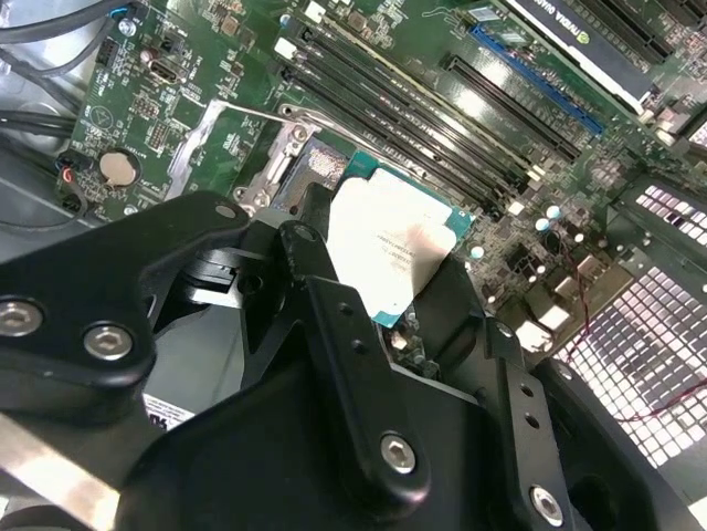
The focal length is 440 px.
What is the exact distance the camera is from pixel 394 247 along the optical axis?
0.478 feet

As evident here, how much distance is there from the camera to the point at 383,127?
0.793ft

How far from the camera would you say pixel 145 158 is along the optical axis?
25.3 centimetres

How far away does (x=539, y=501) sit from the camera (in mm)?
68

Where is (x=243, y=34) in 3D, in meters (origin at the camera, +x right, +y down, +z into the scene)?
(-0.055, -0.117, 0.222)

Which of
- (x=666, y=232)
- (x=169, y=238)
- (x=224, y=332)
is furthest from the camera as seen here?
(x=224, y=332)

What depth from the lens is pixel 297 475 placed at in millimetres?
60

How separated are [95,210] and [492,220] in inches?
9.66

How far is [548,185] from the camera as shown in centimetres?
25.9

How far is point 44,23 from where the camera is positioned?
0.172 metres

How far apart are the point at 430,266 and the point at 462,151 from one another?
123 millimetres

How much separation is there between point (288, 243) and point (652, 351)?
0.205 m

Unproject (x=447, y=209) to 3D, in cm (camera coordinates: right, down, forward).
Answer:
(3.1, -1.7, 14.1)

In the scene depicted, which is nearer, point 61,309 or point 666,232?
point 61,309

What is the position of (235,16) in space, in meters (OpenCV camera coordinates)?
(-0.058, -0.124, 0.218)

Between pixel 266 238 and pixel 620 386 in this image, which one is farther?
pixel 620 386

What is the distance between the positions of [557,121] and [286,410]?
236mm

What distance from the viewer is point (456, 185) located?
0.258 meters

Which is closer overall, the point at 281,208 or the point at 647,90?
the point at 647,90

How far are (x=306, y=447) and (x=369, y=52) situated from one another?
8.20 inches

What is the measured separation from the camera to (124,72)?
23.1 centimetres

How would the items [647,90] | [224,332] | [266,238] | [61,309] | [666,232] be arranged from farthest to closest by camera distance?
[224,332] > [666,232] > [647,90] > [266,238] > [61,309]

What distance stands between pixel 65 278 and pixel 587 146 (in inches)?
10.40
